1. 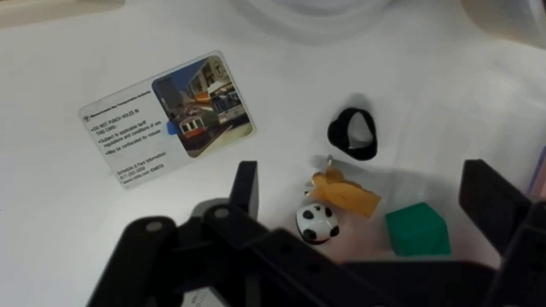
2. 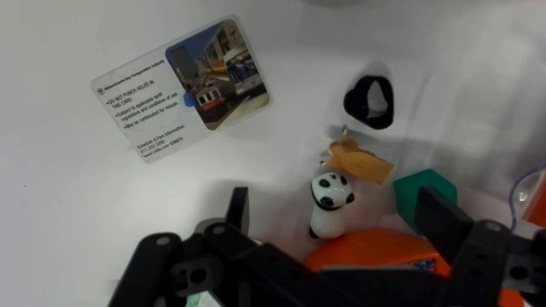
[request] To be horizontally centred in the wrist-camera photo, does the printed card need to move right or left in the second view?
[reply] right
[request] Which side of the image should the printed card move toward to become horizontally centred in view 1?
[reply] right
